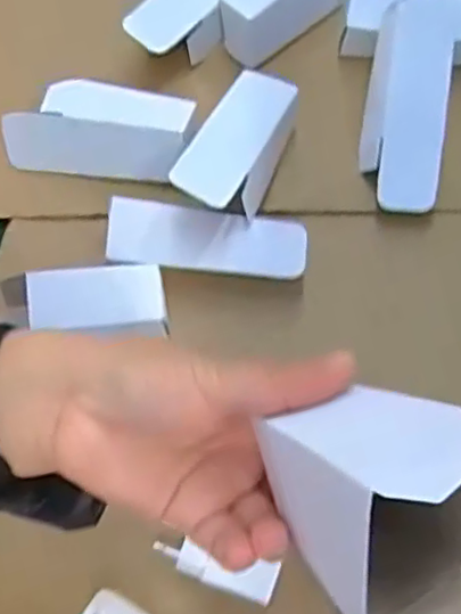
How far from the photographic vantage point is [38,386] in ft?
0.846

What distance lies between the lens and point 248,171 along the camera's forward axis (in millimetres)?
486

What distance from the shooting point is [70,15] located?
2.100ft

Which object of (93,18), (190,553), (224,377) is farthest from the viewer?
(93,18)

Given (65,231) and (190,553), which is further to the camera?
(65,231)

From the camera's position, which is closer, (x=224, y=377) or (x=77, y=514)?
(x=224, y=377)

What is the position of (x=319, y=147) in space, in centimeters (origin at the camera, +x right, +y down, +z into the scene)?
(6.7, -11.8, 57.4)

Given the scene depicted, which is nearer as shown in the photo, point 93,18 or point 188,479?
point 188,479

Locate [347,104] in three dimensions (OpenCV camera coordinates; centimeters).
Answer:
(8.9, -15.1, 58.0)

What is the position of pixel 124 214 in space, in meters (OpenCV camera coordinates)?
(-0.072, -0.060, 0.494)

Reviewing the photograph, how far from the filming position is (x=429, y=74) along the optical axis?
508mm

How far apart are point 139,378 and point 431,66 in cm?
35.8

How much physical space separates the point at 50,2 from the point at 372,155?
1.024 ft

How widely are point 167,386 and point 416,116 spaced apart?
0.339 metres

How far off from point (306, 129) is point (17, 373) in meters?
0.384

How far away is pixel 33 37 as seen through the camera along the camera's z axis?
642mm

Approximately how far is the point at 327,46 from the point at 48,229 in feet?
0.845

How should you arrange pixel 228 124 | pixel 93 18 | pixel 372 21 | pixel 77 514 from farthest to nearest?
pixel 93 18 > pixel 372 21 > pixel 228 124 > pixel 77 514

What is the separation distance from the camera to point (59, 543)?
44.5cm

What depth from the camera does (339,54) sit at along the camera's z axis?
584mm

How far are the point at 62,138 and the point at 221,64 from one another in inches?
5.89

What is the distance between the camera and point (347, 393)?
9.01 inches

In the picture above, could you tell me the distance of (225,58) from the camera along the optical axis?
591 mm
